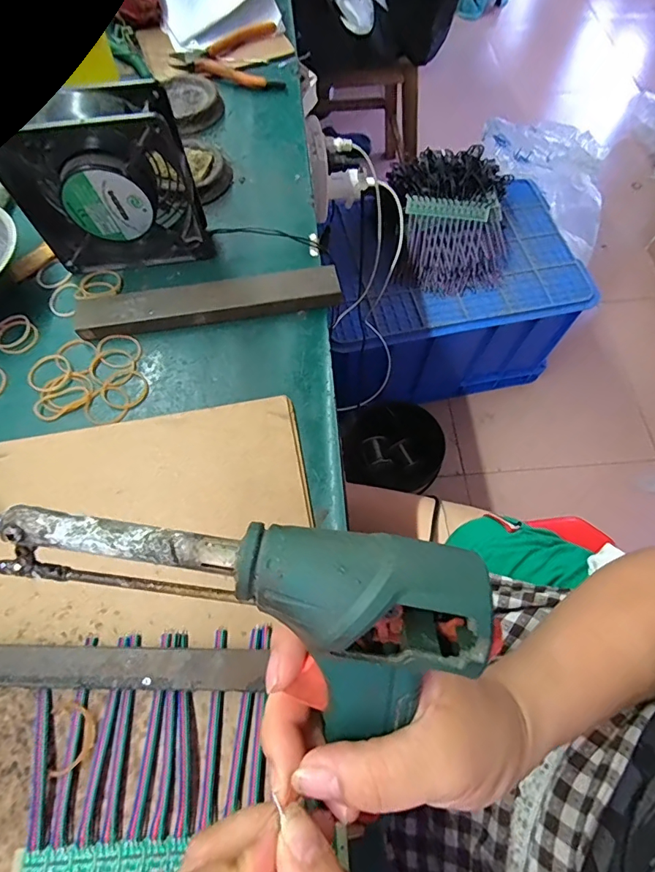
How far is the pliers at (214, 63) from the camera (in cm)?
49.5
